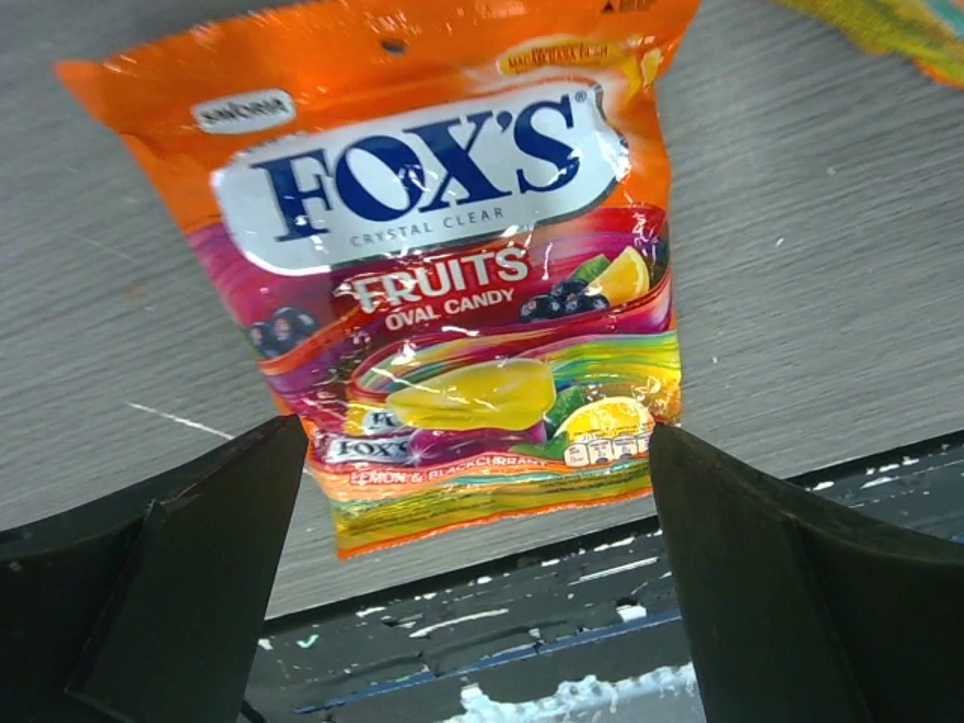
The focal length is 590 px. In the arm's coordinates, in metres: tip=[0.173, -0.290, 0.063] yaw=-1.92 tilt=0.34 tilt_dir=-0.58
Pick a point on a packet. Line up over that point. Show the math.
Packet: pixel (416, 189)
Going straight down, the gripper lands at: (466, 372)
Offset right in the image: about -0.013 m
Offset up in the image: about 0.055 m
Image right, in the arm's axes = (cos(yaw), sin(yaw)) = (cos(-1.92), sin(-1.92)) = (-0.342, -0.940)
Image up, in the arm's axes = (-sin(yaw), cos(yaw)) = (0.940, -0.342)
Move = offset right * image right + offset up * image up = -0.013 * (-0.342, -0.940) + 0.055 * (0.940, -0.342) = (0.056, -0.007) m
Target = tip + move = (0.173, -0.290) + (0.056, -0.007) = (0.229, -0.297) m
Length of the move = sqrt(0.056^2 + (-0.007)^2) = 0.056 m
Lined up before moving (within 0.02 m)? 0.056 >= 0.02, so no
